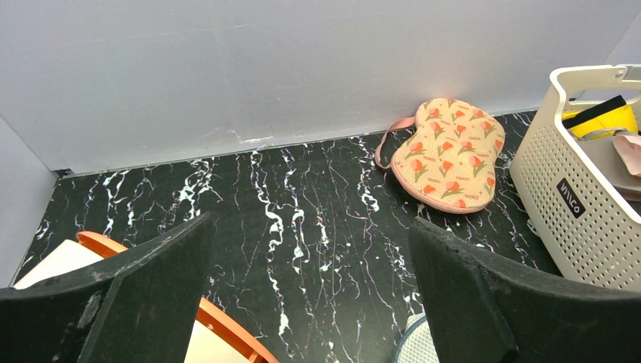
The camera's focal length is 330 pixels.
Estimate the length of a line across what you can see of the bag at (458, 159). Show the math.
True span ≈ 23.4 cm
Edges: (393, 125), (495, 179)
Span in the image = √((495 − 393)² + (179 − 125)²) = 115 px
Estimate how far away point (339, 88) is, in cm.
64.5
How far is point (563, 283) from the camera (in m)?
0.075
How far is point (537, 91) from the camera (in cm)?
75.3
